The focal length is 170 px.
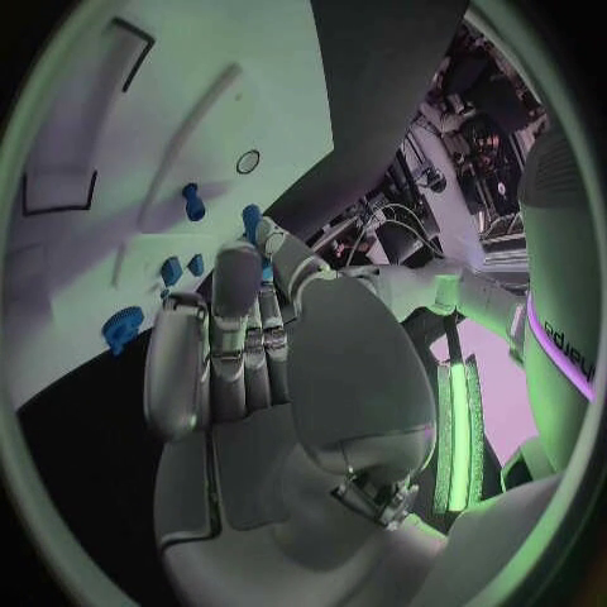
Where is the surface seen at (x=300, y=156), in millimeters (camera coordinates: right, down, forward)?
(1, -132, 166)

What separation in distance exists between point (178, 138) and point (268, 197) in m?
0.143

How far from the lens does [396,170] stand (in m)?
0.450

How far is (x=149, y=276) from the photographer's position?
14.3 centimetres

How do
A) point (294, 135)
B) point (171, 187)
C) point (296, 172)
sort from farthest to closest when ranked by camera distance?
point (296, 172), point (294, 135), point (171, 187)

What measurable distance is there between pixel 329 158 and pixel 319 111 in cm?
9.5

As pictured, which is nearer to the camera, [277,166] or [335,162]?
[277,166]

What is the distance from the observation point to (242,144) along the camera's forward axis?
0.104m

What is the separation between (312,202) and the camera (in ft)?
1.076

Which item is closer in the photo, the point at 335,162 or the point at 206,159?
the point at 206,159

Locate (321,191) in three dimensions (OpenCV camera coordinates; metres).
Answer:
(0.043, -0.172, 0.303)

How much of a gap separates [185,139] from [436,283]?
0.539m

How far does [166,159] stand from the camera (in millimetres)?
70

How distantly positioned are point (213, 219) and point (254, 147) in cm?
7.5

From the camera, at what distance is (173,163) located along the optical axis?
0.075 meters

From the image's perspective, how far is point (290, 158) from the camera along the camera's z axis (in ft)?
0.522

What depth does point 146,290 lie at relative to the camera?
0.513 ft

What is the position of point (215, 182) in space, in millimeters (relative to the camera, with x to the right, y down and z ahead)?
(-69, -78, 117)

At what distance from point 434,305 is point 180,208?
0.556 metres

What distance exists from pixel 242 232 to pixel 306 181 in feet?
0.371

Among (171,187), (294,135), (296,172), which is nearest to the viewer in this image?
(171,187)

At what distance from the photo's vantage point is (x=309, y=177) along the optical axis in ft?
0.733
